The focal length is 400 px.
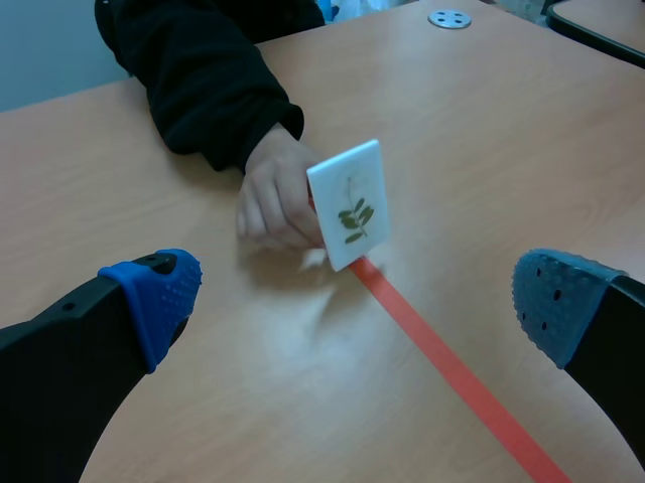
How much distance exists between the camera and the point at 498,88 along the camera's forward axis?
20.16 inches

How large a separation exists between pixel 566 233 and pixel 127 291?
1.283ft

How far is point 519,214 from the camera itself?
0.381 meters

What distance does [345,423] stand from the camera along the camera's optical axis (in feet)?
0.878

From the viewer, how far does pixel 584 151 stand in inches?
17.42

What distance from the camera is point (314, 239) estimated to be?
12.73 inches

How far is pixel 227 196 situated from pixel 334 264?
0.483 ft

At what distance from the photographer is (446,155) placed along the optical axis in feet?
1.412

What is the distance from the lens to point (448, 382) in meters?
0.285

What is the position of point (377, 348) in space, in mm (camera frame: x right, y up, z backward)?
(39, -76, -300)

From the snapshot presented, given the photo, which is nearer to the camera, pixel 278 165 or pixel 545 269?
pixel 545 269

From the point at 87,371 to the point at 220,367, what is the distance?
0.226 meters

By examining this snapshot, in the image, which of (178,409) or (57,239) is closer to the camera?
(178,409)

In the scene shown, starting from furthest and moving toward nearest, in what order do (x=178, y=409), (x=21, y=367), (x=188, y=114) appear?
(x=188, y=114) → (x=178, y=409) → (x=21, y=367)

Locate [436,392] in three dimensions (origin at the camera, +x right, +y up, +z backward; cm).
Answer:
(7.9, -10.2, -28.0)

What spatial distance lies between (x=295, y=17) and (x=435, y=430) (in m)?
0.646

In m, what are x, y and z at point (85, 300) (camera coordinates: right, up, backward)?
(-0.048, -0.010, -0.078)

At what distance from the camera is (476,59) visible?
54.9cm

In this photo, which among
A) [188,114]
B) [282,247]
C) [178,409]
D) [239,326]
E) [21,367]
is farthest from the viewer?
[188,114]

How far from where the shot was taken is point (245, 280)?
334mm

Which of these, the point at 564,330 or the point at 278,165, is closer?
the point at 564,330

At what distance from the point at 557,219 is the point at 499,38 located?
36.5 centimetres

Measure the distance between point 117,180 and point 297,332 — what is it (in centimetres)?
25.3
